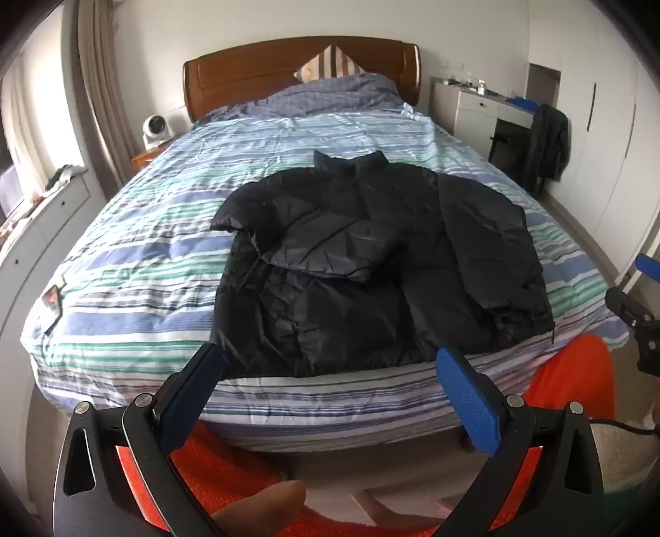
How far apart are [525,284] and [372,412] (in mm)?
250

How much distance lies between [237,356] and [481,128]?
1.926 meters

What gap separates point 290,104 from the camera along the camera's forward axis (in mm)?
1224

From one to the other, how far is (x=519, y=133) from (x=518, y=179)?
395 millimetres

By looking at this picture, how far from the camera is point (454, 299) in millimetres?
267

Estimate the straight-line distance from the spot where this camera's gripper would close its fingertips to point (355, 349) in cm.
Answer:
11.4

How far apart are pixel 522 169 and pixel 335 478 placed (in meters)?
2.068

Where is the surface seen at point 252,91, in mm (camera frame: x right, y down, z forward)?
(-489, -1198, 1311)

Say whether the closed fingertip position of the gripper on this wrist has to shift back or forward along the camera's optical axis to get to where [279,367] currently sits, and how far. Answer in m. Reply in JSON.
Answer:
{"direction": "forward", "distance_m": 0.097}

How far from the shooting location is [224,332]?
238 mm

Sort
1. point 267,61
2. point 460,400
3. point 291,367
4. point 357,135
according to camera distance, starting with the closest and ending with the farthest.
point 460,400 → point 291,367 → point 357,135 → point 267,61

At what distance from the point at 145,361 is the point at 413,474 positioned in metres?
0.671

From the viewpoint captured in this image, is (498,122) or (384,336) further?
(498,122)

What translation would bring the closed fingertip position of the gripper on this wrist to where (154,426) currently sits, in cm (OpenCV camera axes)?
(-5.4, 1.3, -7.6)

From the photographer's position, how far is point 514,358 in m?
0.264

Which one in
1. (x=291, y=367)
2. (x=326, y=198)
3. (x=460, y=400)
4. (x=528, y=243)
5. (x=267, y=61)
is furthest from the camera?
(x=267, y=61)

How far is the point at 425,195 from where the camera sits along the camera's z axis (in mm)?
472

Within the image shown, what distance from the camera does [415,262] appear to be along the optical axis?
328 millimetres

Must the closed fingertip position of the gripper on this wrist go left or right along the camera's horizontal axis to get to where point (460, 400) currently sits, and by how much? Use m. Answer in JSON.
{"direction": "right", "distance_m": 0.053}

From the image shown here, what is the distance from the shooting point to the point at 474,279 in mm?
269

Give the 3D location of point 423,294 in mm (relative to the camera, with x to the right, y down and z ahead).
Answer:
(110, 24, 275)

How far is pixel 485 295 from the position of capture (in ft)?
0.797

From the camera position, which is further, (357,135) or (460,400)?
(357,135)

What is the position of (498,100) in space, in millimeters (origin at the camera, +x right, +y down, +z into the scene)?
(1224, -1230, 1184)

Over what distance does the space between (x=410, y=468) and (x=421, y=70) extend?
2244mm

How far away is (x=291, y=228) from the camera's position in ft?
1.264
